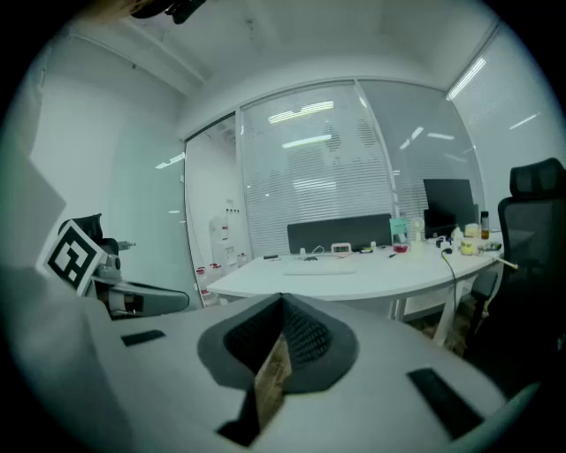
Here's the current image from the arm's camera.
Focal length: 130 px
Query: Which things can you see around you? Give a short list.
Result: White desk, black office chair, monitor, bottles, glass panels
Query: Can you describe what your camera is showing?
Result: A wide fisheye view shows an office with a white desk, scattered bottles and small items, a black chair on the right, and a gripper in the foreground.
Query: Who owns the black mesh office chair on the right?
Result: I can't tell from the photo who owns the chair.
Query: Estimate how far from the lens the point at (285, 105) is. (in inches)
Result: Around 42.7 inches.
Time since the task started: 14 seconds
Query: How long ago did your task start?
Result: 14 seconds ago
